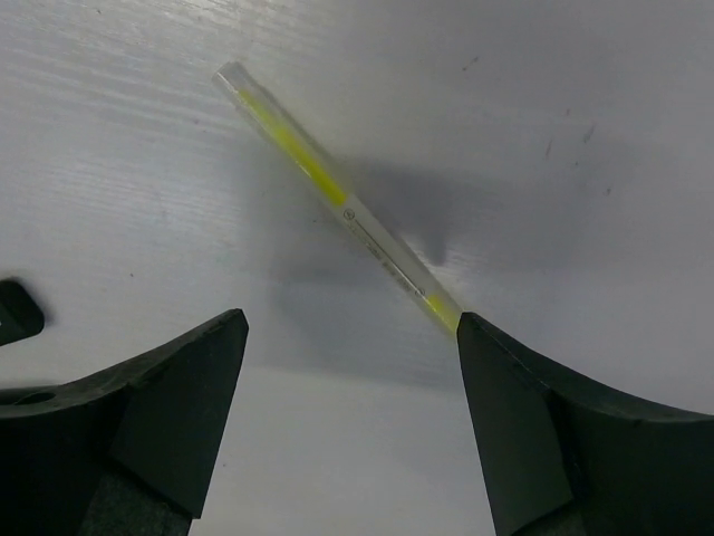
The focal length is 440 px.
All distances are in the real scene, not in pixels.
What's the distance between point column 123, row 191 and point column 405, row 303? approximately 0.108 meters
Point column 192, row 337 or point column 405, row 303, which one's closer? point column 192, row 337
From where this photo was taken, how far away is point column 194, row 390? approximately 0.108 meters
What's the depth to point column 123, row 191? approximately 0.146 meters
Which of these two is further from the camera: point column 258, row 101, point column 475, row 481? point column 475, row 481
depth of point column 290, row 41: approximately 0.125 meters
